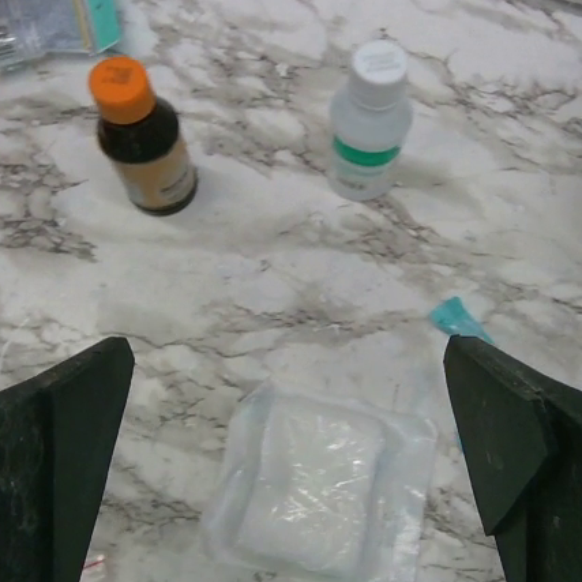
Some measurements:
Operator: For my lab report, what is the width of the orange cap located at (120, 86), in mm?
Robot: About 26 millimeters
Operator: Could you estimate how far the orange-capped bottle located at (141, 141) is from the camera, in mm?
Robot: About 272 millimeters
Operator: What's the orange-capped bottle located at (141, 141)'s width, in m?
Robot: About 0.043 meters
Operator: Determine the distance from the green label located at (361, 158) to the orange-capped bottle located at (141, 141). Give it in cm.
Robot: About 11.9 centimeters
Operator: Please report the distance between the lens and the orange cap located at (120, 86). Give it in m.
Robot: About 0.252 meters
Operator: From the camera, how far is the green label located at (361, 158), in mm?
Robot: About 302 millimeters
